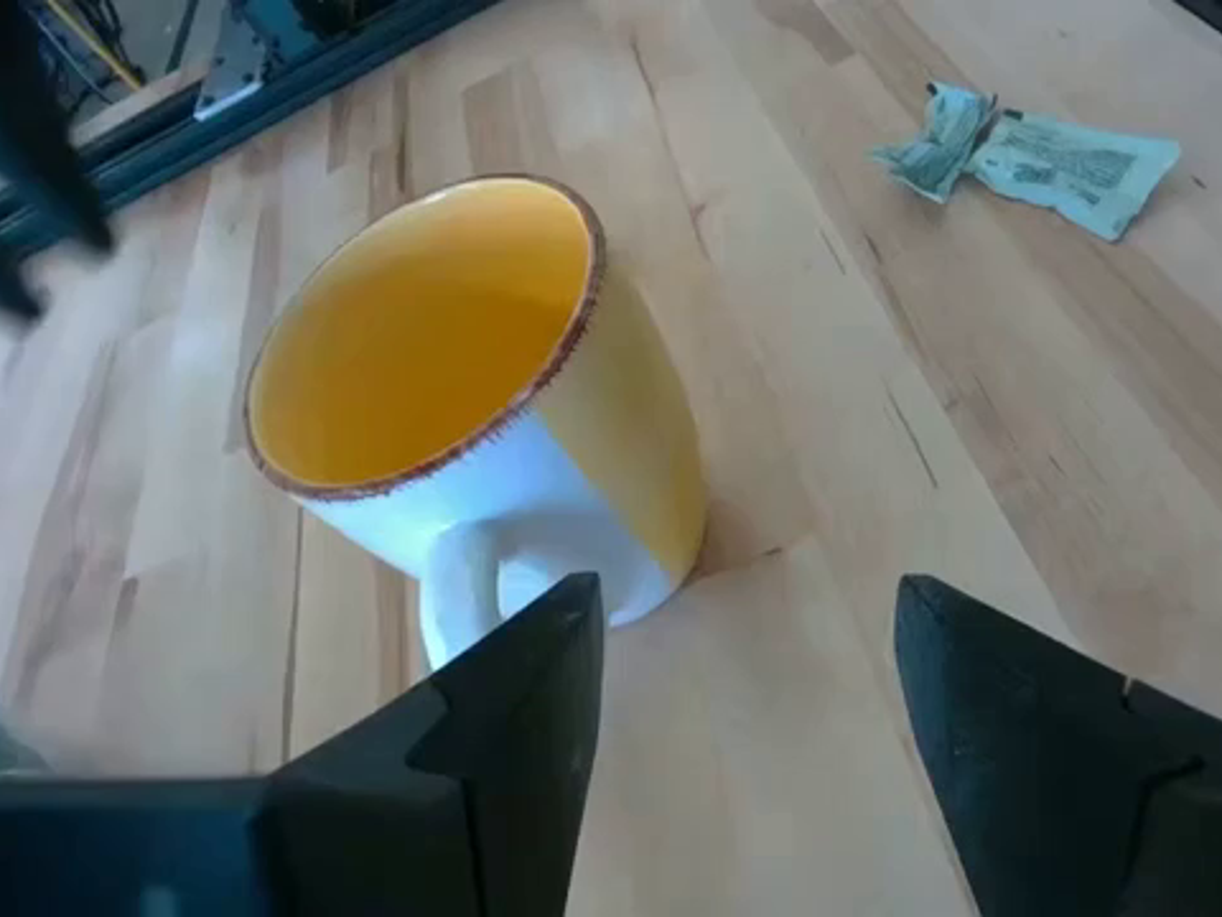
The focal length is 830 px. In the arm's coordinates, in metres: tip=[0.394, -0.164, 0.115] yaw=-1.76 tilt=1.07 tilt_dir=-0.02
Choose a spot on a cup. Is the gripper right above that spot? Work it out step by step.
Cup: at (423, 314)
Spot straight below the gripper: (863, 829)
Offset right in the picture ≈ -0.079 m
Offset up in the picture ≈ 0.104 m
Picture right, in the arm's axes = (cos(yaw), sin(yaw)) = (cos(-1.76), sin(-1.76)) = (-0.188, -0.982)
Picture up, in the arm's axes = (-sin(yaw), cos(yaw)) = (0.982, -0.188)
Move = offset right × picture right + offset up × picture up = -0.079 × (-0.188, -0.982) + 0.104 × (0.982, -0.188) = (0.117, 0.058) m
Target = tip + move = (0.394, -0.164) + (0.117, 0.058) = (0.511, -0.106) m
Distance to move = √(0.117² + 0.058²) = 0.131 m
Lined up (within 0.02 m)? 0.131 ≥ 0.02, so no
